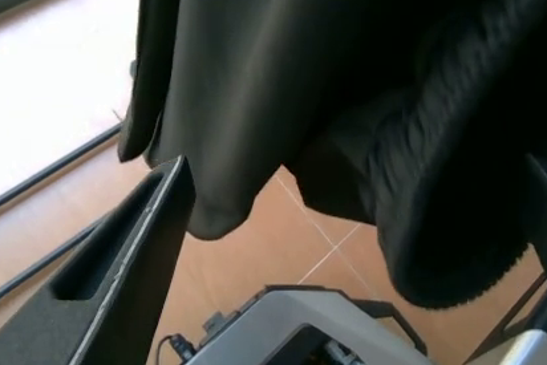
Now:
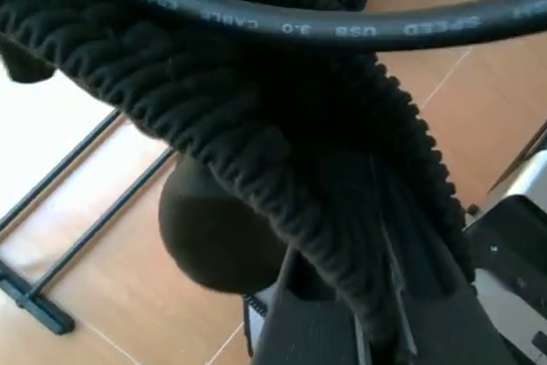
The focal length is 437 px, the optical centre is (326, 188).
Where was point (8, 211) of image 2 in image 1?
out of view
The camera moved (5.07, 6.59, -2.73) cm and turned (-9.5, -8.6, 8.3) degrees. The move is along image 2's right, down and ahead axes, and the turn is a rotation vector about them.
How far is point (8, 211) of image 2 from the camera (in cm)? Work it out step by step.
Same point in image 1: out of view, so can't triangulate
Estimated depth ≈ 125.6 cm
